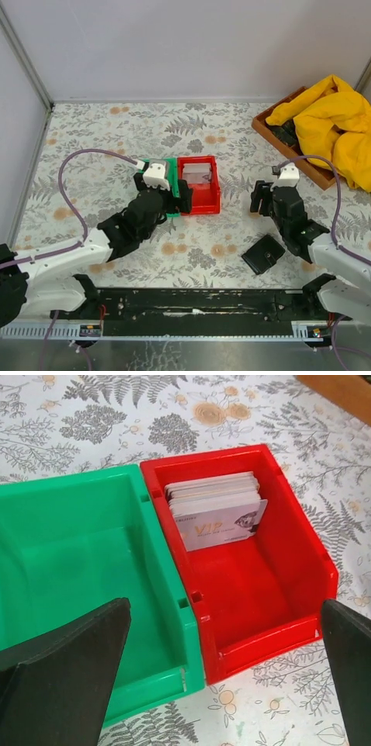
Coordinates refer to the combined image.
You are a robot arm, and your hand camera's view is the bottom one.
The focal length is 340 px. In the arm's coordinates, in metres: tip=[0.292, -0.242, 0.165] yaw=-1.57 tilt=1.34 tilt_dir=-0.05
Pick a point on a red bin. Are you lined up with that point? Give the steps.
Red bin: at (299, 557)
Spot straight below the gripper: (197, 650)
Error right in the picture ≈ 0.087 m
Error up in the picture ≈ 0.087 m
Picture right, in the arm's axes = (cos(yaw), sin(yaw)) = (cos(-1.57), sin(-1.57)) = (0.001, -1.000)
Picture up, in the arm's axes = (-sin(yaw), cos(yaw)) = (1.000, 0.001)
Move = error right · picture right + error up · picture up = 0.087 · (0.001, -1.000) + 0.087 · (1.000, 0.001) = (0.087, -0.087) m
New position = tip + move = (0.292, -0.242) + (0.087, -0.087) = (0.379, -0.329) m
Length of the move = √(0.087² + (-0.087)²) = 0.123 m
Lined up (within 0.02 m)? 0.123 ≥ 0.02, so no
